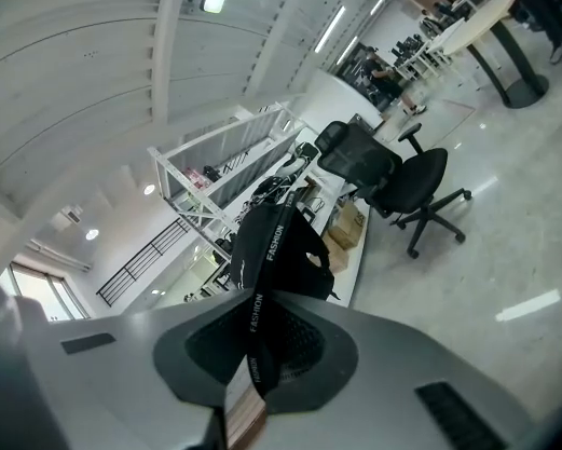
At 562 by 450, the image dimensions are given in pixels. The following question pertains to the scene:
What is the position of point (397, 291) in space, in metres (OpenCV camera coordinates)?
(0.813, 0.470, 0.996)

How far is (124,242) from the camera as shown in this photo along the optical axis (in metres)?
4.977

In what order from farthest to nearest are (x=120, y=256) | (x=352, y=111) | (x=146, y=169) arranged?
1. (x=146, y=169)
2. (x=120, y=256)
3. (x=352, y=111)

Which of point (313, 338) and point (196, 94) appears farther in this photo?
point (196, 94)

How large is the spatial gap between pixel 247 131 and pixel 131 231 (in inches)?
279.49

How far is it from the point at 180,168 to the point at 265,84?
2984 mm

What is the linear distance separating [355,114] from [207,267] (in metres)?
9.779

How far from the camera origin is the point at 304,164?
63.94 inches

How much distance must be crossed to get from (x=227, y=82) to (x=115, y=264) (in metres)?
7.419

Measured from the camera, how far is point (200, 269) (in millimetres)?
8449

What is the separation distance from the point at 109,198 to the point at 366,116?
32.329 feet

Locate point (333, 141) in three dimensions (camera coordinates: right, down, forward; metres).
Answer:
(0.449, -0.674, 1.227)

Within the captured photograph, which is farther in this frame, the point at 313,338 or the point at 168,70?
the point at 168,70

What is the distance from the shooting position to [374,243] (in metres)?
1.524

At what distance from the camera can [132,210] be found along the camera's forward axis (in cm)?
550.0

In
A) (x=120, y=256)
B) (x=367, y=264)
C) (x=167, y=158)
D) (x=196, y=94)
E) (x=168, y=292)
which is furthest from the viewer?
(x=168, y=292)

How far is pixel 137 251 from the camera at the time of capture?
5.172 meters

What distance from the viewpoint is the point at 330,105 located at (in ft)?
13.699

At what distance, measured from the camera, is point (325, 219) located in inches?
54.22

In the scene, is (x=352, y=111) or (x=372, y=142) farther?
(x=352, y=111)

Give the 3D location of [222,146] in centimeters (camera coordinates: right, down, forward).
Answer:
(-57.7, -79.3, 145.5)

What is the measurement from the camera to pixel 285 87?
11.347ft

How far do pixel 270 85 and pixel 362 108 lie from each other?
293.5 cm
